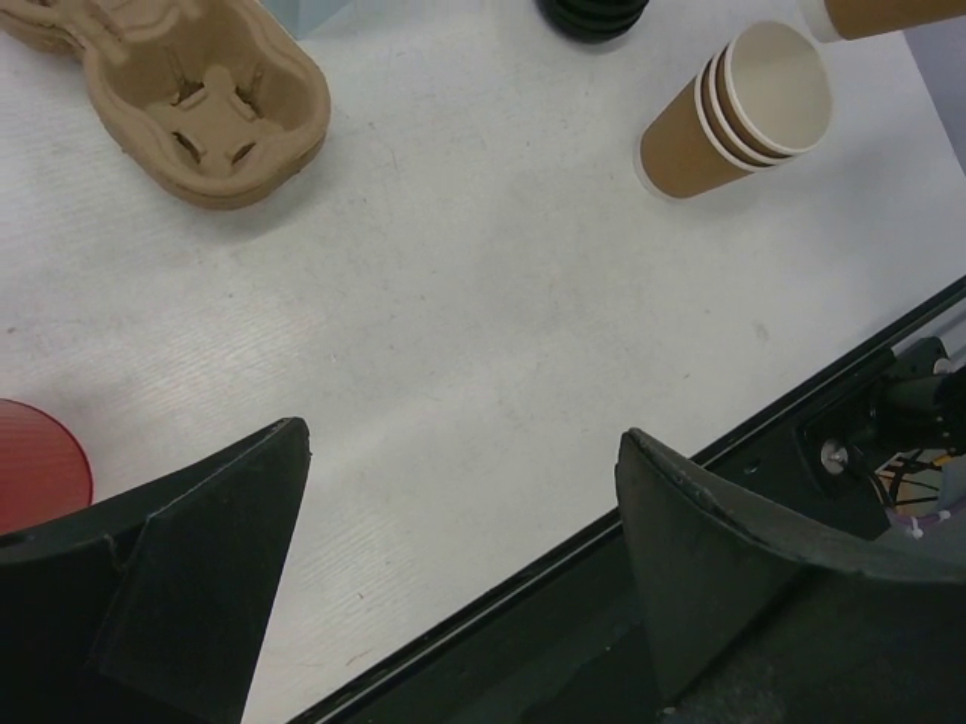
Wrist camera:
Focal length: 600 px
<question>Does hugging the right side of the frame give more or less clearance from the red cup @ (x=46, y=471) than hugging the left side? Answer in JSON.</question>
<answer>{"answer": "more"}</answer>
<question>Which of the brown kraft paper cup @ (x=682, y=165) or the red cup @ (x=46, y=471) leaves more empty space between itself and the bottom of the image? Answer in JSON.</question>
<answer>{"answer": "the brown kraft paper cup"}</answer>
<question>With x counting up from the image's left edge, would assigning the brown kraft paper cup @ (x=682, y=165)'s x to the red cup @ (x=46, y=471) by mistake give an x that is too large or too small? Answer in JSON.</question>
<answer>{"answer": "too large"}</answer>
